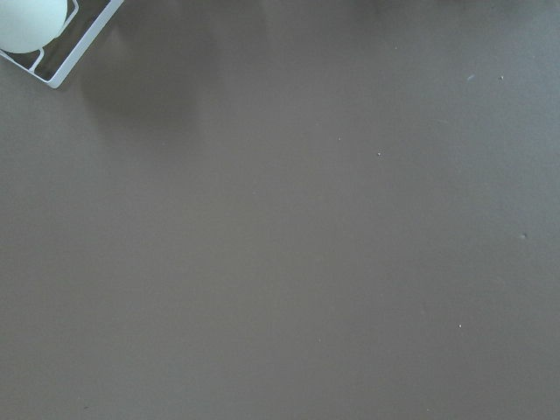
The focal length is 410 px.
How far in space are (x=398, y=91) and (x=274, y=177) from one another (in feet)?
0.505

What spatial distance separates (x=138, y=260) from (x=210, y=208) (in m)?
0.084

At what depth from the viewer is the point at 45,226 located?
1.289ft

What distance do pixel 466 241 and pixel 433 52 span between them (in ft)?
0.643

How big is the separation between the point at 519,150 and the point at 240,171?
278 mm

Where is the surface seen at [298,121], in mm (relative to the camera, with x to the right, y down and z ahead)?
(18, -91, 408)

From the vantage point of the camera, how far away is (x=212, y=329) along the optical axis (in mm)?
379

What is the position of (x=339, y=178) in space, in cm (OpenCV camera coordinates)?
(5.8, -3.4, 40.0)

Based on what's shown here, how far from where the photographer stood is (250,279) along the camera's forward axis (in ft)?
1.266

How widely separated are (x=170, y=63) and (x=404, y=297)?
1.078 feet

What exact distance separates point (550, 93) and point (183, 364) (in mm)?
451

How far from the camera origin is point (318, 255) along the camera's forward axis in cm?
38.9

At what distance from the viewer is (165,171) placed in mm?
401

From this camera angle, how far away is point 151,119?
40.8 centimetres

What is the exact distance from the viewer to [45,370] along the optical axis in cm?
37.4

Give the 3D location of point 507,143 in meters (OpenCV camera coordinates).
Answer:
(0.226, -0.069, 0.405)

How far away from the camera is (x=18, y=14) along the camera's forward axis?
0.306 m

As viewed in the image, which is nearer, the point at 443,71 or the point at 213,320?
the point at 213,320

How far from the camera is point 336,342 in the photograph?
1.239 ft

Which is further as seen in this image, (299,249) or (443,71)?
(443,71)
